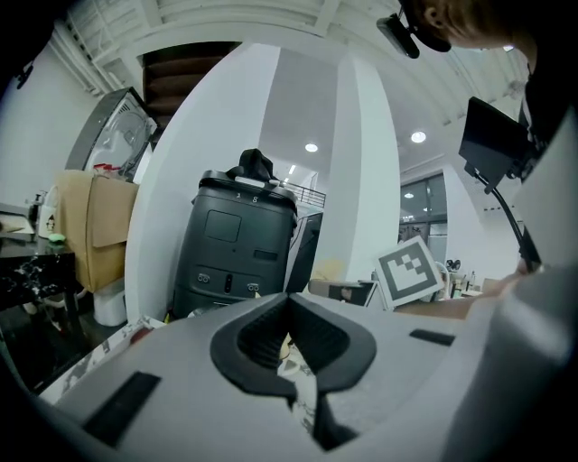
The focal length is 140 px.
| camera-nearest of the dark grey wheeled machine near (237, 243) and the spot at pixel (381, 175) | The spot at pixel (381, 175) |
| closest to lens, the spot at pixel (245, 108) or the spot at pixel (311, 251) | The spot at pixel (311, 251) |
| camera-to-spot at pixel (314, 103) distance | 3.146 meters |
| the spot at pixel (355, 132) depth | 0.435 meters |
| the spot at pixel (377, 165) depth from viewpoint | 0.403 meters |
| the spot at pixel (236, 295) range from camera | 0.564 meters |
